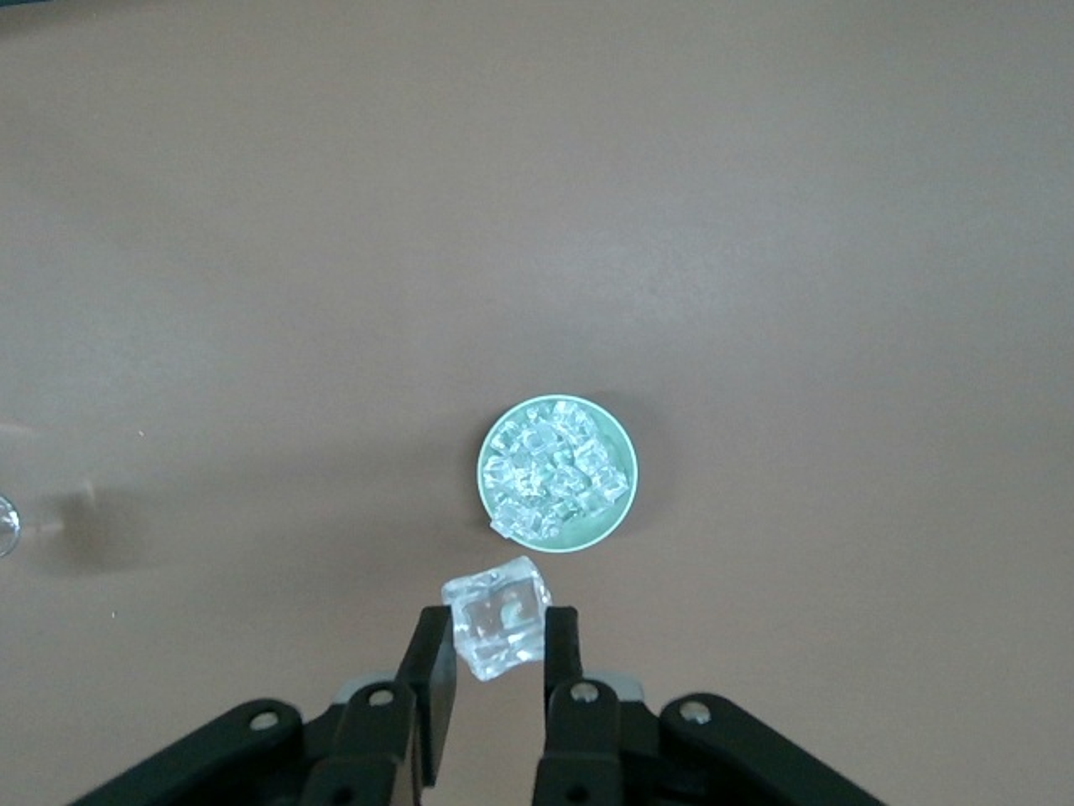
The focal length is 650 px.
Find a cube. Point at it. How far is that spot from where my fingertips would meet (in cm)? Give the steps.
Where the fingertips would meet: pixel (498, 642), depth ~ 16.4 cm
Cube: pixel (499, 620), depth ~ 17.5 cm
Ahead = object depth - fingertip depth = 17.5 - 16.4 = 1.1 cm
Right of the fingertips ~ 0.0 cm
Down from the fingertips ~ -0.2 cm
Distance = sqrt(ahead**2 + right**2 + down**2) = sqrt(1.1**2 + 0.0**2 + (-0.2)**2) = 1.1 cm
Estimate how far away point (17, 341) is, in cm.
60.1
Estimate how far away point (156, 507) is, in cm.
61.2
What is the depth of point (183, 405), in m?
0.603
